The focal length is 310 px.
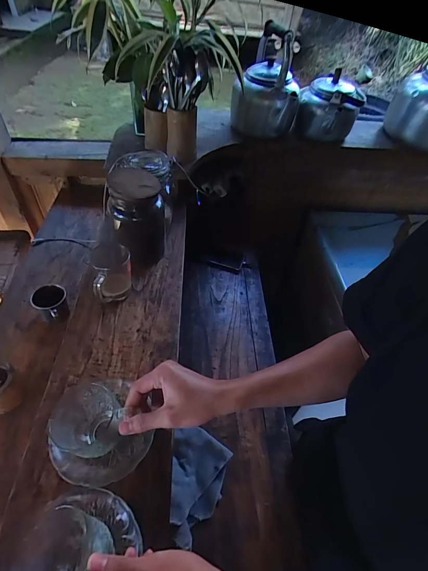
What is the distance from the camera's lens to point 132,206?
55.0 centimetres

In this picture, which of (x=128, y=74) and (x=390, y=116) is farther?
(x=390, y=116)

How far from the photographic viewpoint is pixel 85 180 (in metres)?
1.079

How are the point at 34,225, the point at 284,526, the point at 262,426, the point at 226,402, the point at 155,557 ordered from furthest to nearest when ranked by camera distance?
1. the point at 34,225
2. the point at 262,426
3. the point at 284,526
4. the point at 226,402
5. the point at 155,557

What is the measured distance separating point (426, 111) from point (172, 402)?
1.108 metres

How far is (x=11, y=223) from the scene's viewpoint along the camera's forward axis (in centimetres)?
114.9

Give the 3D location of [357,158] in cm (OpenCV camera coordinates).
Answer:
(47.7, -42.2, 102.4)

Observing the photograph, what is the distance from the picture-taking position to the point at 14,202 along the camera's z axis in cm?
108.9

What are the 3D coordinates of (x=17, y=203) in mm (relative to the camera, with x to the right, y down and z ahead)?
(-692, -287, 1089)

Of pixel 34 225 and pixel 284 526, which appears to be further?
pixel 34 225

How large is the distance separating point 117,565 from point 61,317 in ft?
1.821

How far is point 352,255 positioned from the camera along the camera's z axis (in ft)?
3.322

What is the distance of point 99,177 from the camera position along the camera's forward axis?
3.542 feet

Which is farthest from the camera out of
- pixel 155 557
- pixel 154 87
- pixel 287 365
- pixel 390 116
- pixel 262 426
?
pixel 390 116

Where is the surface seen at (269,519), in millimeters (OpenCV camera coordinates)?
(91, 384, 508)

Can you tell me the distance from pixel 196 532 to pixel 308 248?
0.994 meters

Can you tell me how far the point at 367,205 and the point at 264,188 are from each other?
47.3 centimetres

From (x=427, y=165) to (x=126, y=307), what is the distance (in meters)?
1.158

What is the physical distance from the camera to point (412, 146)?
102.2 centimetres

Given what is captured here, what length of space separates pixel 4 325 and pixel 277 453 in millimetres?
653

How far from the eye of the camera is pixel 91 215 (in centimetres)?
100.7

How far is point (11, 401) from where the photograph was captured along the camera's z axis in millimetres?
584

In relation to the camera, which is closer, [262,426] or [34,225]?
[262,426]
